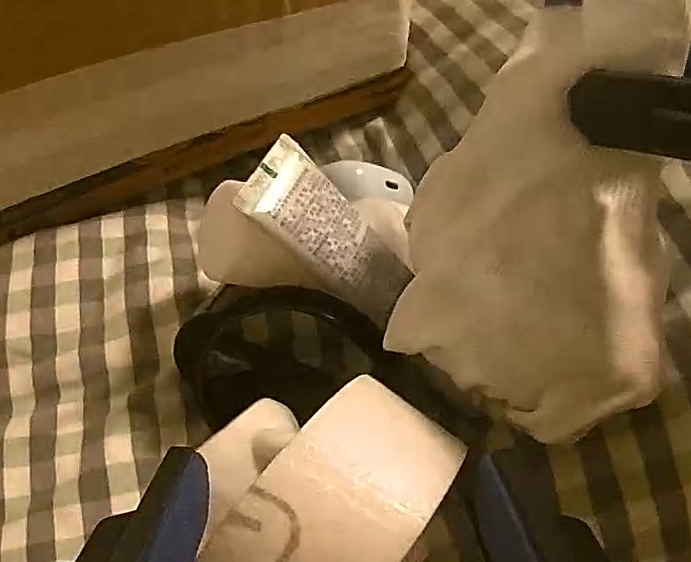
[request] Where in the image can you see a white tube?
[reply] (325, 222)
